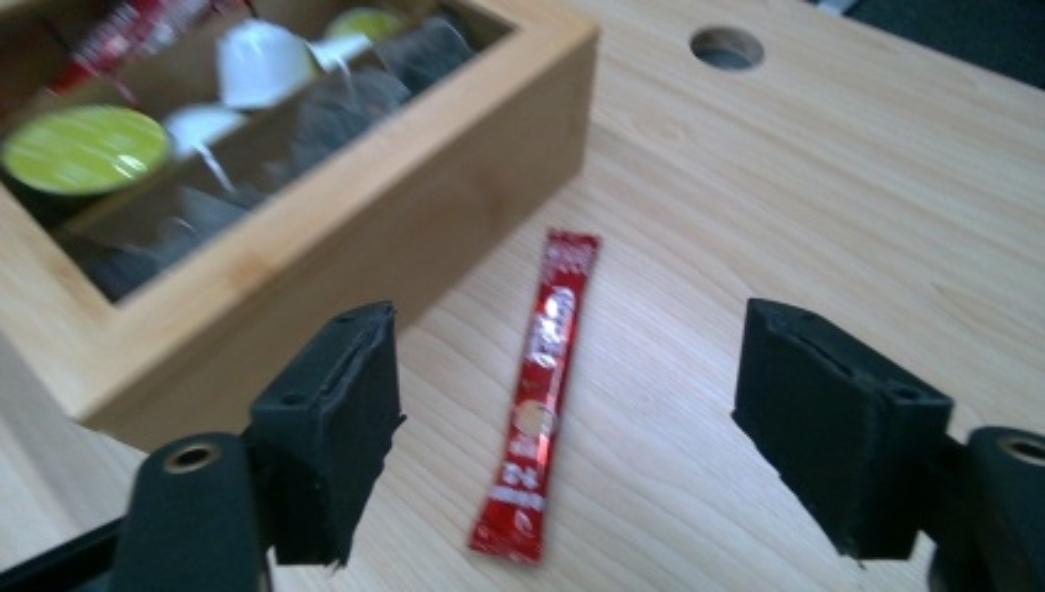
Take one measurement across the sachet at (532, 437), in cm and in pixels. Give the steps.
Real size ≈ 14.8 cm
Edges: (502, 558), (584, 233)
Size in the image = √((584 - 502)² + (558 - 233)²) = 335 px
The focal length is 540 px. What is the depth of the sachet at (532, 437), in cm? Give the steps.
Depth = focal length × real size / size in the image = 540 × 14.8 / 335 = 23.9 cm
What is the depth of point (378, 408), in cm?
8.6
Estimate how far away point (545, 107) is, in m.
0.233
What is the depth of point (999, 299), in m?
0.256
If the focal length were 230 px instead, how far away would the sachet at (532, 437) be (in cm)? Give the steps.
Depth = focal length × real size / size in the image = 230 × 14.8 / 335 = 10.2 cm
